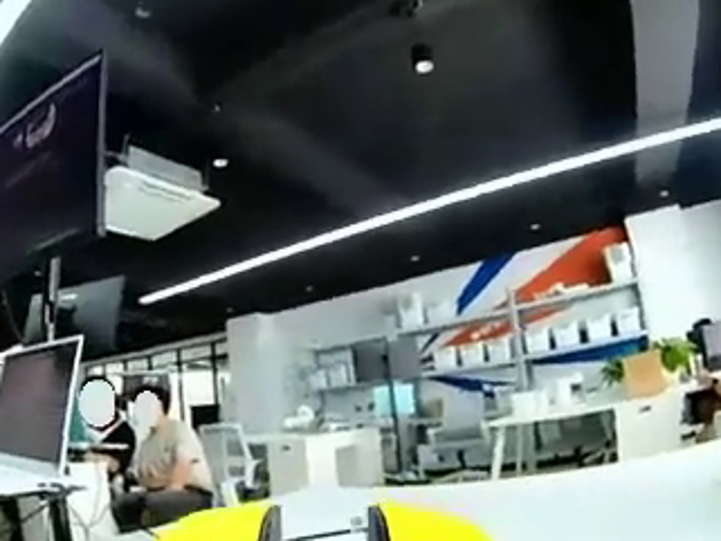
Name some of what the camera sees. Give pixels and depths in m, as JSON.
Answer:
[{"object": "laptop", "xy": [34, 407], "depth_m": 0.679}]

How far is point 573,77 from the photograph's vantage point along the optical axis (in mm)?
2921

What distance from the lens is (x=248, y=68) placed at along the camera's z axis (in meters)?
2.631

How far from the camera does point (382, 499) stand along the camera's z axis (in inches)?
37.45

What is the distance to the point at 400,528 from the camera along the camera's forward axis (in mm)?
90

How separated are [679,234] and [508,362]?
2.297 m

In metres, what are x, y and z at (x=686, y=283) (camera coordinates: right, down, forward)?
(3.267, 0.097, 3.936)

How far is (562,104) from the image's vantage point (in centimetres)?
321.5

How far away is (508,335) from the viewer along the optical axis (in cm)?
482.4

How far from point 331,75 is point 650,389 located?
2695 mm

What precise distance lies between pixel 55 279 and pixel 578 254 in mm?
4931

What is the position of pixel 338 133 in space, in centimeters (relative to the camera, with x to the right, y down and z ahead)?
(-15.5, -99.8, 335.5)

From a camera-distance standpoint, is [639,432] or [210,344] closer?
[639,432]

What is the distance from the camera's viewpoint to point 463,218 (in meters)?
4.634

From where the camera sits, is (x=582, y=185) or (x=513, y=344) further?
(x=513, y=344)

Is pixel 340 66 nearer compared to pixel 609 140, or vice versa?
pixel 340 66

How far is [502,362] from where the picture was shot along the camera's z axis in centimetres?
473.2

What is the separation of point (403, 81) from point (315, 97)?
1.902 ft
